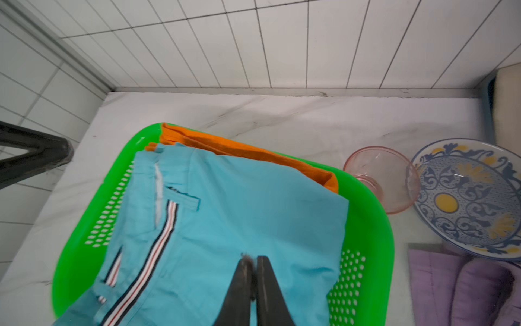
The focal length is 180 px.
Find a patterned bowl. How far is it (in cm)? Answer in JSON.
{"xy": [467, 203], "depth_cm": 22.6}
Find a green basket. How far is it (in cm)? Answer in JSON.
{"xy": [359, 294], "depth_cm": 16.3}
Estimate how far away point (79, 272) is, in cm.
23.9
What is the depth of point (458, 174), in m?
0.234
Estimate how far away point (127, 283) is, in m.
0.216
